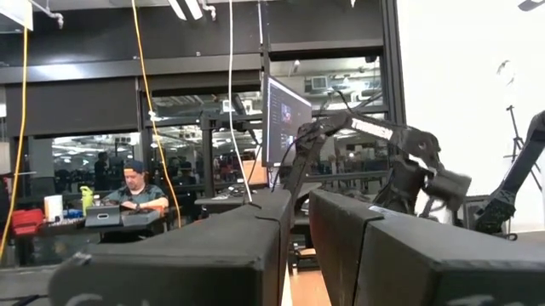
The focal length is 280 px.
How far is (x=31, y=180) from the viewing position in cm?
268.1

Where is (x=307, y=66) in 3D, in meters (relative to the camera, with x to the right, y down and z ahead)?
(0.342, -0.917, 2.854)

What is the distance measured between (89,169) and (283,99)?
253.5 cm

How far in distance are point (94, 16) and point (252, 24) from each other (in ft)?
5.068

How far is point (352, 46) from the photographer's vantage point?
2539mm

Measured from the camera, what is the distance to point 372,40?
253.9cm

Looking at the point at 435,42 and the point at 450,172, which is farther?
the point at 435,42

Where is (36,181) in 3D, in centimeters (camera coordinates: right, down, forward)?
(-234.9, 26.0, 268.5)

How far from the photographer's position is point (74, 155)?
2.765 m

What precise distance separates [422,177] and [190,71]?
2.506 metres

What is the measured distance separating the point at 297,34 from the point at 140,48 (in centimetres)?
151.0

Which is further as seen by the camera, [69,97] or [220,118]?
[69,97]

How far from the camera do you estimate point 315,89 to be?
2.876 m

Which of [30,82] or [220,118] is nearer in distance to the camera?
[220,118]

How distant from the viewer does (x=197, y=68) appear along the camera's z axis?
2634 millimetres

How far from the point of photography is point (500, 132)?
171.4 centimetres

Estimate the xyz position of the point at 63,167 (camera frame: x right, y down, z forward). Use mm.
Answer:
(-2135, 129, 2757)

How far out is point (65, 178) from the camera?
2.757 meters

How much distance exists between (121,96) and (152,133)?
1.506 feet

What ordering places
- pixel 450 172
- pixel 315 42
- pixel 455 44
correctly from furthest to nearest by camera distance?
1. pixel 315 42
2. pixel 455 44
3. pixel 450 172

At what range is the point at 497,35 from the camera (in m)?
1.685

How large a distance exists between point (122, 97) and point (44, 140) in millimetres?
883

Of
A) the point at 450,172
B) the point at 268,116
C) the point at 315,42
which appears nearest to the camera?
the point at 450,172
